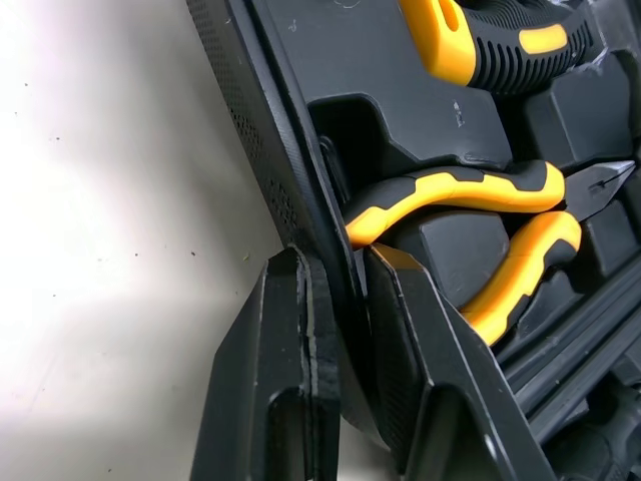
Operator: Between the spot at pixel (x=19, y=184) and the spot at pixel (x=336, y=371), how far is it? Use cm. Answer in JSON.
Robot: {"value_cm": 8.4}
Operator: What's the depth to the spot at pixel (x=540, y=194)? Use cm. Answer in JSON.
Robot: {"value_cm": 12.1}
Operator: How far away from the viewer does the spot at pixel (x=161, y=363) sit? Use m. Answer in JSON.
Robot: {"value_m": 0.094}
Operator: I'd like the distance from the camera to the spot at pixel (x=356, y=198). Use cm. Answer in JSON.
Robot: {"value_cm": 9.6}
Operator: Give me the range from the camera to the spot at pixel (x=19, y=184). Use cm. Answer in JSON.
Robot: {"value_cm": 8.9}
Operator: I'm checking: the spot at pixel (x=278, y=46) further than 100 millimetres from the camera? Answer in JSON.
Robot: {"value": false}
